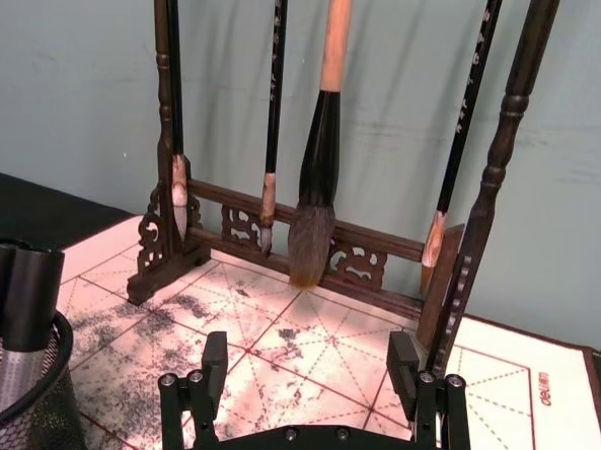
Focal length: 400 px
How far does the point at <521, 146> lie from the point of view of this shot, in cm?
31.6 cm.

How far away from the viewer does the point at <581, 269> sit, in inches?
13.0 in.

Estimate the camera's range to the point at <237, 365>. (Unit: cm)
29.2 cm.

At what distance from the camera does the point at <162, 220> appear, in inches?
13.6 in.

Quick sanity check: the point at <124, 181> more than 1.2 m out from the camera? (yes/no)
No.

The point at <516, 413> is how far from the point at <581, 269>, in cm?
13.6 cm.

